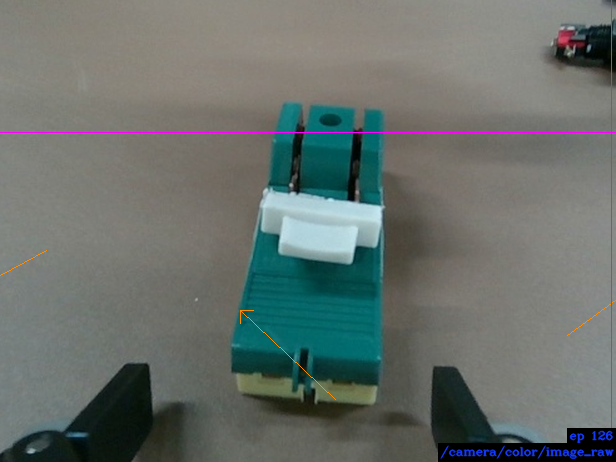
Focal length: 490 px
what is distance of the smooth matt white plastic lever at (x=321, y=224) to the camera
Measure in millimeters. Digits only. 156
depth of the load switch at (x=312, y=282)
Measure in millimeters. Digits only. 156
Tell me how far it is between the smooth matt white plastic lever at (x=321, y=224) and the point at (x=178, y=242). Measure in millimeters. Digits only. 78
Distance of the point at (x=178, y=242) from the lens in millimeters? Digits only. 207
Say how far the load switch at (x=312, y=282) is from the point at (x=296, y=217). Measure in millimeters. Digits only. 21
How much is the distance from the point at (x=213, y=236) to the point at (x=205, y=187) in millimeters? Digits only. 33
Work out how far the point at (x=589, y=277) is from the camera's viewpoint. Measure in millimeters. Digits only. 196
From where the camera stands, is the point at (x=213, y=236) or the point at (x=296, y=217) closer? point at (x=296, y=217)
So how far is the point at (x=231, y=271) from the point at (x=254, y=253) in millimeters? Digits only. 36
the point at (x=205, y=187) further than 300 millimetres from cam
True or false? false
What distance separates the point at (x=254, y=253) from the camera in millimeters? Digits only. 164
